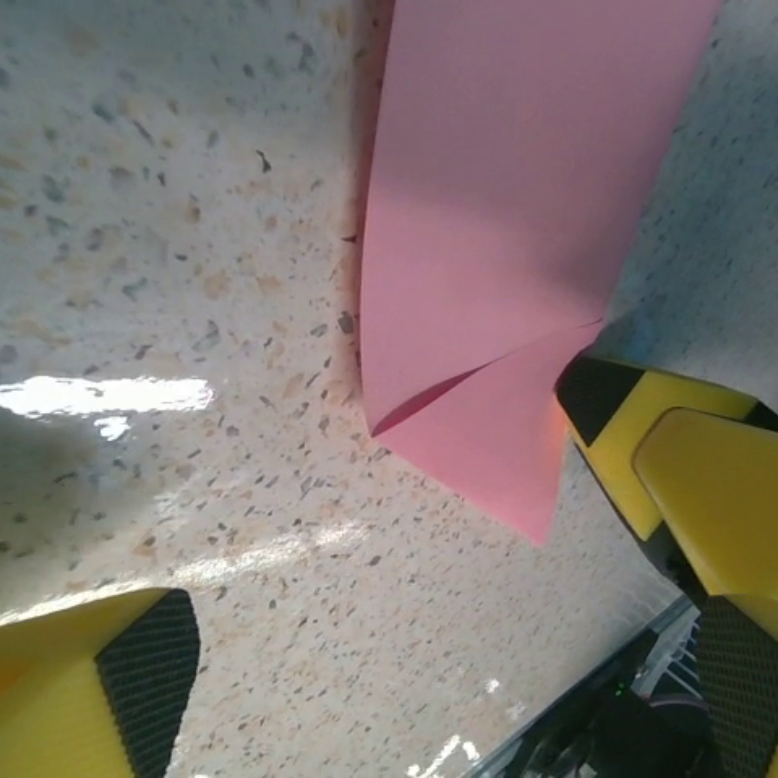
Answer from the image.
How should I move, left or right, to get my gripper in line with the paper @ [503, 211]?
right
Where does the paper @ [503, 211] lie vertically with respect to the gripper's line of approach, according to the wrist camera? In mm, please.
46 millimetres up
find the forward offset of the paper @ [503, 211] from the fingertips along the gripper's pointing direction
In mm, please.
68 millimetres
